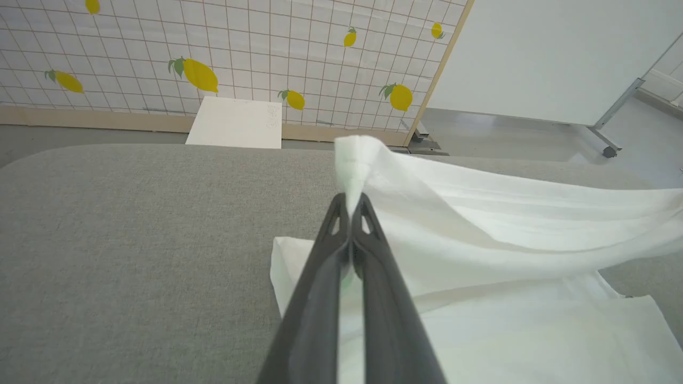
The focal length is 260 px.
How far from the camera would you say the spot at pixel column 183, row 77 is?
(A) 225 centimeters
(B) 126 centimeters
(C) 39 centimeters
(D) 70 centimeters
D
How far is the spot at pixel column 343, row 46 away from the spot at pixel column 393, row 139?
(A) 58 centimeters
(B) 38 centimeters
B
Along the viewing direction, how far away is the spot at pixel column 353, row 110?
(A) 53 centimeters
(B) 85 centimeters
B
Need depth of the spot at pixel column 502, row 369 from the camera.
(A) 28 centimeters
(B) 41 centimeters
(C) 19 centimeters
C
